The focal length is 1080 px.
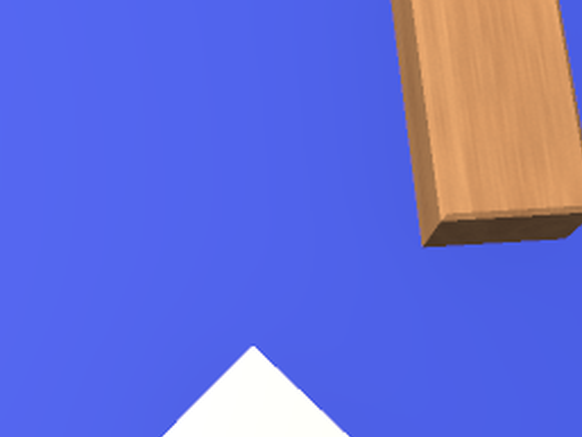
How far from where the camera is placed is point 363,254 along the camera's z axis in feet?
0.869

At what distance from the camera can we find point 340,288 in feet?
0.858

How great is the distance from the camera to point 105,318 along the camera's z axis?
25.4cm

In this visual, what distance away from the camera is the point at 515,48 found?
259mm

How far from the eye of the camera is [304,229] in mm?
266

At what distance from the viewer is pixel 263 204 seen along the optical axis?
0.267 meters

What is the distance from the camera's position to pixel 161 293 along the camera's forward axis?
0.845 ft
